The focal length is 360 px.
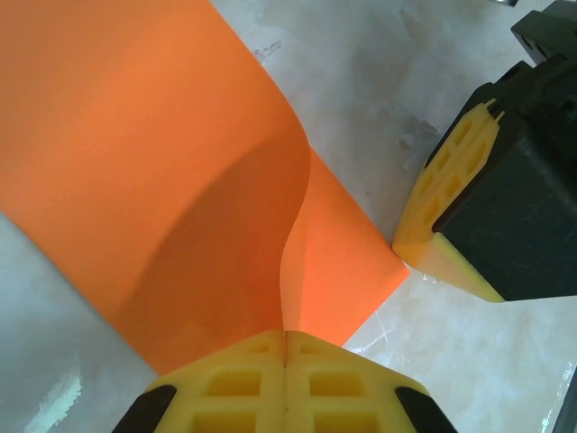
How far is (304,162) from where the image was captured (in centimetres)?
14.1

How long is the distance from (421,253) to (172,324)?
0.09 metres

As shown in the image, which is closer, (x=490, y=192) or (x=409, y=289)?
(x=490, y=192)

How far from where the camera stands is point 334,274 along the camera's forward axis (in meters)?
0.14

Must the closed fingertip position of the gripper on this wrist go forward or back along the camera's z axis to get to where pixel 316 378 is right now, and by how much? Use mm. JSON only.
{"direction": "back", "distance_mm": 22}

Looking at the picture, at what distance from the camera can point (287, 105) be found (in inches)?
5.55

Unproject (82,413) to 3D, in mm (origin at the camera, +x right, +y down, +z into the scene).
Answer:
(-64, 62, 112)

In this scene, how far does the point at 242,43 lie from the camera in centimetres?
13.7

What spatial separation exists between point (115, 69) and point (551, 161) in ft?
0.45

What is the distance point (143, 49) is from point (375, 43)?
0.10m

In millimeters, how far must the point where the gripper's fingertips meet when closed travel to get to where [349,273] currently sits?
57

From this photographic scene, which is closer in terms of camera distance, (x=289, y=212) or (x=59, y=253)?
(x=59, y=253)

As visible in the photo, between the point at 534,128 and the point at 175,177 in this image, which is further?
the point at 175,177

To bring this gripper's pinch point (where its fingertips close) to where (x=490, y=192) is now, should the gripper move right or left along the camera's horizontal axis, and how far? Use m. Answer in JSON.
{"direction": "right", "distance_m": 0.057}

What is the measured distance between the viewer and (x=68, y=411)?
111mm

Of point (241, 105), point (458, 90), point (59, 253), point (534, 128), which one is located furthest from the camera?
point (458, 90)

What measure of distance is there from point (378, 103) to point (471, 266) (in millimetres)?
81

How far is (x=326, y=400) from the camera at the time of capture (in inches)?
2.37

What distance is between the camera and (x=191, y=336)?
0.405 ft

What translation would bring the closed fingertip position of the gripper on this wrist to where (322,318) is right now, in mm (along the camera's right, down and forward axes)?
(15, 4, 45)

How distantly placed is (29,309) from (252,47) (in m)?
0.12

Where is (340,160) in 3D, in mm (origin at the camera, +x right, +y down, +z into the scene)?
(24, -25, 147)

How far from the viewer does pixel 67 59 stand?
0.12 metres

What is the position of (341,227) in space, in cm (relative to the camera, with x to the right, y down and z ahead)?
(2.4, 0.3, 14.3)

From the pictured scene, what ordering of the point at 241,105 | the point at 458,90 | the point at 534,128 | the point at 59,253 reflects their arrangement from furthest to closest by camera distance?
the point at 458,90 → the point at 241,105 → the point at 59,253 → the point at 534,128

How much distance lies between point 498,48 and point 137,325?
8.32 inches

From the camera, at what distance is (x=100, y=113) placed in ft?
0.39
